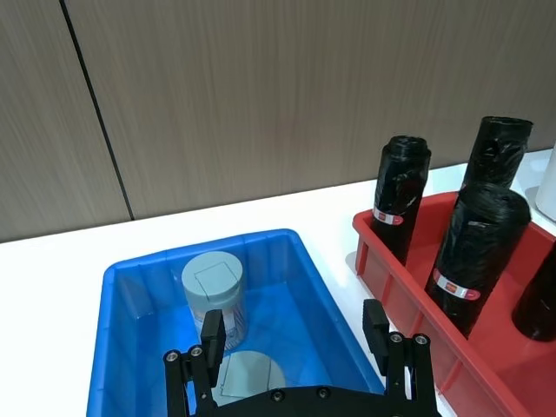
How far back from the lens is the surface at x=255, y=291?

35.4 centimeters

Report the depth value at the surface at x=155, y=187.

45.6 centimeters

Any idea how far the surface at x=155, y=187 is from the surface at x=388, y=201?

30.3 centimeters

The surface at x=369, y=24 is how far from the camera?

42.1 centimeters

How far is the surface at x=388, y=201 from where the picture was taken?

30.7 centimeters

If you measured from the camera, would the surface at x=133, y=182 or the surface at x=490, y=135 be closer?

the surface at x=490, y=135

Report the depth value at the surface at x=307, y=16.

39.4 centimeters

